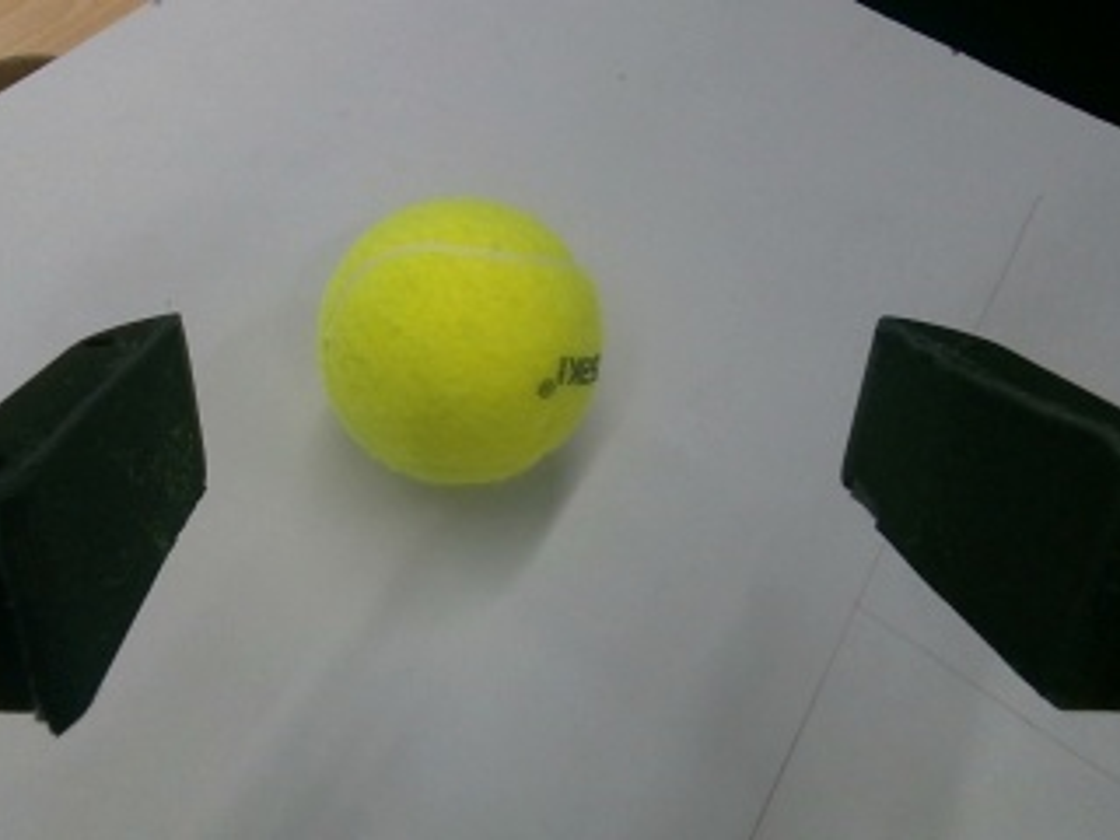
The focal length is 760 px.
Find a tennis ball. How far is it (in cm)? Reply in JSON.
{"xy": [456, 302], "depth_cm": 14.9}
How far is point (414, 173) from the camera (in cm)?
24.9
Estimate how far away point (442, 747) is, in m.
0.169
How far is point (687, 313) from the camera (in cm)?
23.6
